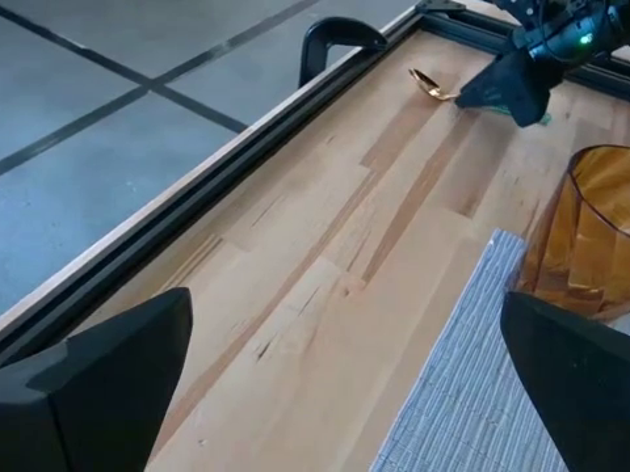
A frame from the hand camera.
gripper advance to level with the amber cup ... 120 millimetres
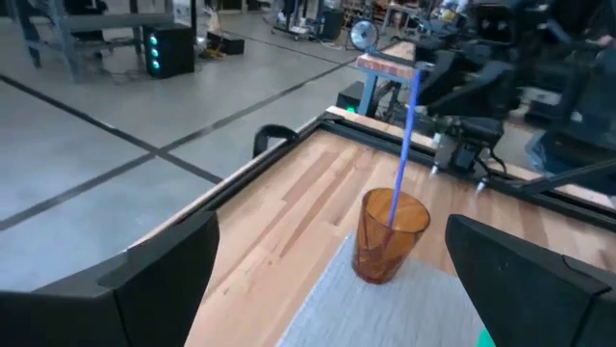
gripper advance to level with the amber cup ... 249 millimetres
